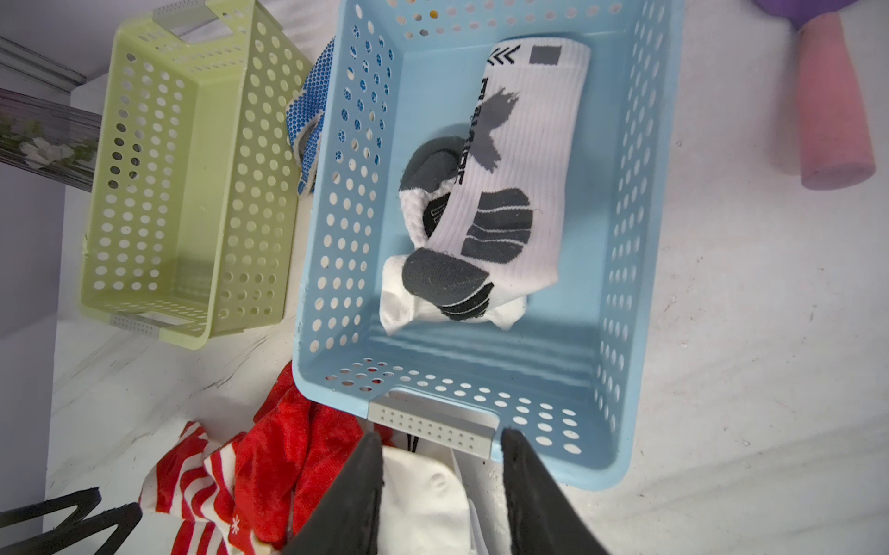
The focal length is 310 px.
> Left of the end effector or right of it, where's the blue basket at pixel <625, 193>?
right
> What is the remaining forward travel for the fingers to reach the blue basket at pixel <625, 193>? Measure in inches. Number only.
5
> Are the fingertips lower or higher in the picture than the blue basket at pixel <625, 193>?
lower
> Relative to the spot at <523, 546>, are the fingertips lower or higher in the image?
higher
